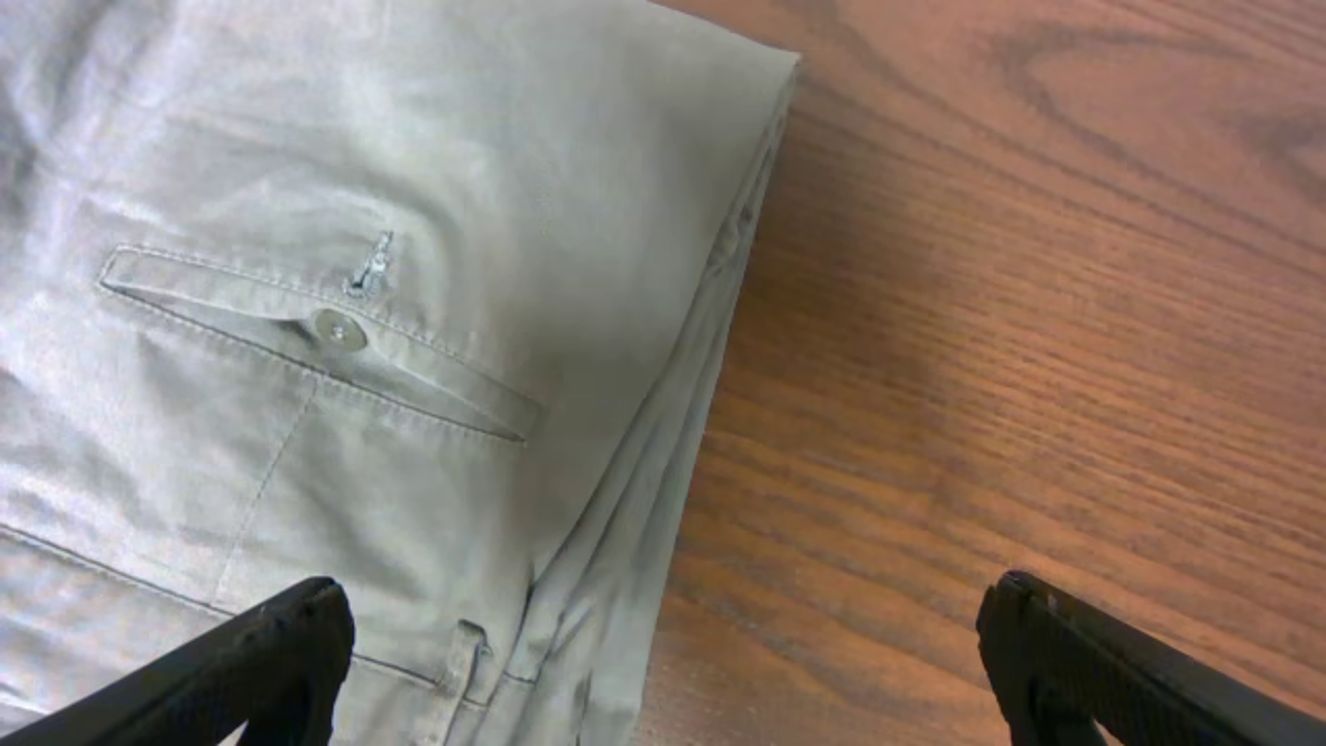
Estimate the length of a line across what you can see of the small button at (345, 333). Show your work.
True span ≈ 1.7 cm
Edge pixels: (314, 317), (365, 343)
Span in the image = √((365 − 314)² + (343 − 317)²) = 57 px
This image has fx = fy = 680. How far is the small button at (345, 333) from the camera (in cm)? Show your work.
Distance = focal length × true span ÷ span in the image = 680 × 1.7 ÷ 57 = 20.3 cm
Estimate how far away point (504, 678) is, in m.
0.183
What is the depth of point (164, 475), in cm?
17.8
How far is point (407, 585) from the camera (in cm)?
18.2
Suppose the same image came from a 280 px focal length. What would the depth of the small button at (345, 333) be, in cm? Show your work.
Distance = focal length × true span ÷ span in the image = 280 × 1.7 ÷ 57 = 8.4 cm
